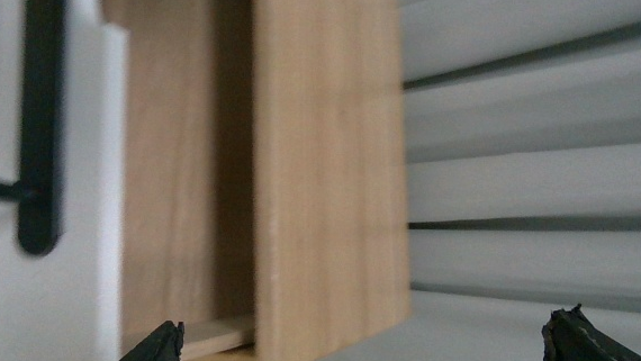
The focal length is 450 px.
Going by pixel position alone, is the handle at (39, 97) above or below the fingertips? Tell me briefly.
The handle at (39, 97) appears above the fingertips in the picture.

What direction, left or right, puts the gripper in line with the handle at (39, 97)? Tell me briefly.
Going by the photo, left.

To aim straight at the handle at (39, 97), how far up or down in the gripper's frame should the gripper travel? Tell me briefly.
0.026 meters up in the tool frame.

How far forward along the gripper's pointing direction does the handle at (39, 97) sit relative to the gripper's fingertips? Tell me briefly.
Still 0.098 meters.

